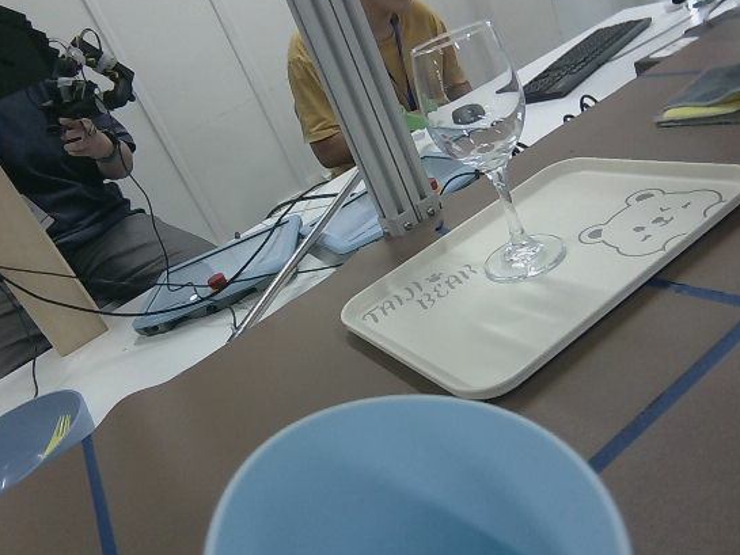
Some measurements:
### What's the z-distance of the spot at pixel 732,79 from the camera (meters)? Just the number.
0.65

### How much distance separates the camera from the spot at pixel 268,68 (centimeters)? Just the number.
251

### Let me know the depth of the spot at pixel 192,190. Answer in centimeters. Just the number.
247

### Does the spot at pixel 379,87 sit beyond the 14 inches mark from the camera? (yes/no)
yes

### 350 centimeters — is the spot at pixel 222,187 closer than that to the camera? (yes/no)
yes

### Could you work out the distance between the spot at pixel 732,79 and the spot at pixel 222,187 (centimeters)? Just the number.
211

